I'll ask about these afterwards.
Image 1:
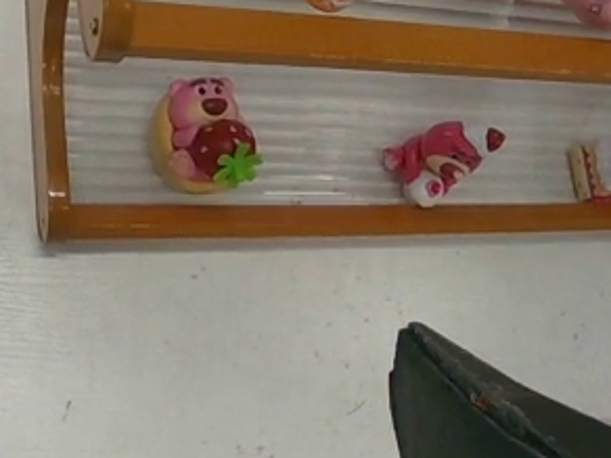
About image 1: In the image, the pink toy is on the right.
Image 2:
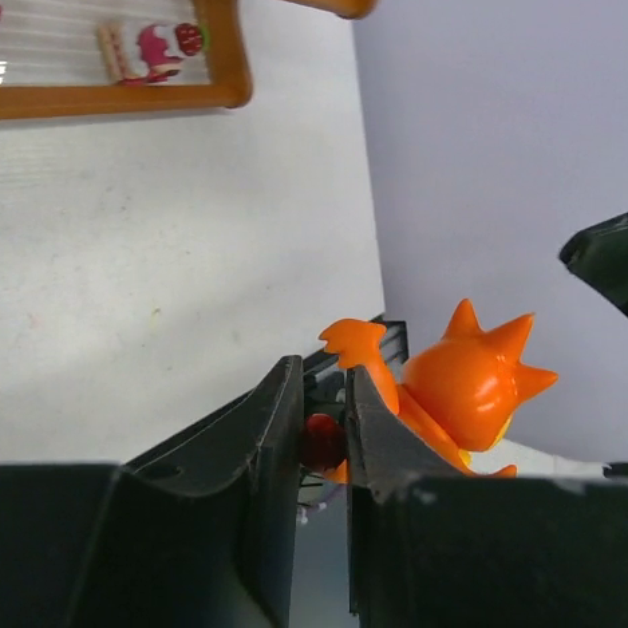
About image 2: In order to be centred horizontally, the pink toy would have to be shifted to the right.
